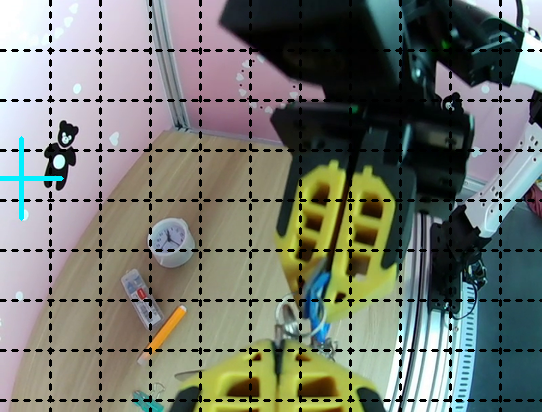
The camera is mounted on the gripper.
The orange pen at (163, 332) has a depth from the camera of 41.1 cm.
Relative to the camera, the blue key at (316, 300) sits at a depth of 10.8 cm.
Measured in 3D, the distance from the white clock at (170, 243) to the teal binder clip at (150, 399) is 29.3 cm.
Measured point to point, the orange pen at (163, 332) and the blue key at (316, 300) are 40.2 cm apart.
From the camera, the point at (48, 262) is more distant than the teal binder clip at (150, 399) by 12.0 cm.
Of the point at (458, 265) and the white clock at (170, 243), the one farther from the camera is the white clock at (170, 243).
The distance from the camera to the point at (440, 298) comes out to 43.4 cm.
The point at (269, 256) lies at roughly 51.5 cm from the camera.
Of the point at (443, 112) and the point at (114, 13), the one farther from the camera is the point at (114, 13).
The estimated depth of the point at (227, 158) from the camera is 68.6 cm.
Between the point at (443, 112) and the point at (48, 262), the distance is 70.9 cm.
